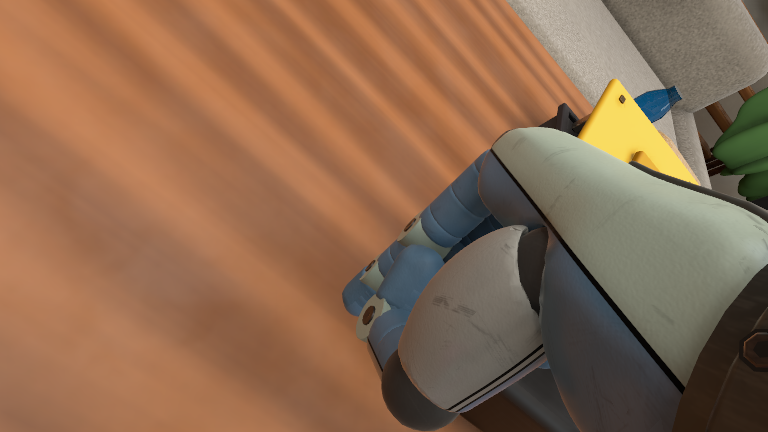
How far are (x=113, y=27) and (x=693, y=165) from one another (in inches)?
80.48

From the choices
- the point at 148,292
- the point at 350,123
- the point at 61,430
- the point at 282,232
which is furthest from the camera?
the point at 350,123

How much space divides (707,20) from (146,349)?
7.377 feet

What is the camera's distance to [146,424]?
0.459ft

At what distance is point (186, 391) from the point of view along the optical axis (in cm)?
15.0

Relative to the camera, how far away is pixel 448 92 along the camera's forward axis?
0.337 m

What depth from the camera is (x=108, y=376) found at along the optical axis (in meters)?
0.138

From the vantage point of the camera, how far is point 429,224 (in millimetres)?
129

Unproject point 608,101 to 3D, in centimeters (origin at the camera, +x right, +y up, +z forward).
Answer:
(18.3, 9.4, 35.6)

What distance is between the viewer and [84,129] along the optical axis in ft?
0.530

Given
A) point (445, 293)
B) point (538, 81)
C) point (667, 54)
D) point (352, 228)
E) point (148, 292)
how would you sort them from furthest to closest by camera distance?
1. point (667, 54)
2. point (538, 81)
3. point (352, 228)
4. point (148, 292)
5. point (445, 293)

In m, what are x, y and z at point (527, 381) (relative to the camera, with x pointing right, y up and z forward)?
(0.064, -0.074, 0.195)

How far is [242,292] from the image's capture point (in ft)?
0.577

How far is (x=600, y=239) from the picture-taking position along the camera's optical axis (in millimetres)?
63

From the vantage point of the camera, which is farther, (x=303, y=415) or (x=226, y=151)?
(x=226, y=151)

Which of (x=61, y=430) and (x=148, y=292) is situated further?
(x=148, y=292)

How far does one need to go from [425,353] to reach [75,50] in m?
0.180

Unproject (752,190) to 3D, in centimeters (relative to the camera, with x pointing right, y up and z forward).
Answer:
(182.2, 12.6, 215.6)

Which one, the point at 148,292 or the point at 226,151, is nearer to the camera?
the point at 148,292

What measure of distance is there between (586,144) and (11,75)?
18.8 centimetres

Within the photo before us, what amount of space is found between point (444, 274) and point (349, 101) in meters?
0.196

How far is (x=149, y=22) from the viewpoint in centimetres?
19.6

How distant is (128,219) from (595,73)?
1.448 meters
